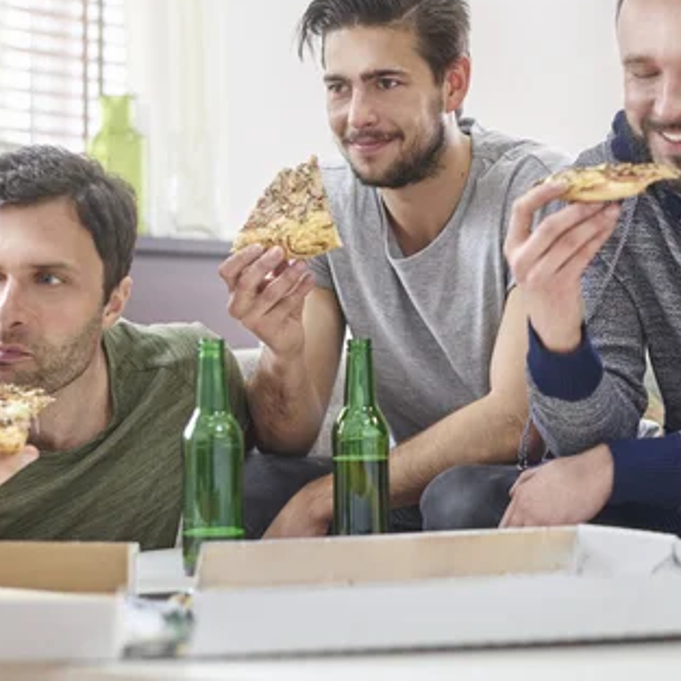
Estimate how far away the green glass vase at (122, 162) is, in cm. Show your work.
Opposite edges: (102, 95), (144, 230)
Actual size: about 34.9 cm
Apparent size = sqrt((144 - 102)^2 + (230 - 95)^2) = 141 px
Focal length: about 1570 px
Depth = focal length * actual size / apparent size = 1570 * 34.9 / 141 = 388.6 cm
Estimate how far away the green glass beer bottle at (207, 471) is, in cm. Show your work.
Opposite edges: (212, 337), (212, 541)
Actual size: about 25.2 cm
Apparent size = 541 - 337 = 204 px
Depth = focal length * actual size / apparent size = 1570 * 25.2 / 204 = 193.9 cm
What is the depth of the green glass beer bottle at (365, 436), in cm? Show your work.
Opposite edges: (361, 337), (361, 535)
Actual size: about 25.4 cm
Apparent size = 535 - 337 = 198 px
Depth = focal length * actual size / apparent size = 1570 * 25.4 / 198 = 201.4 cm
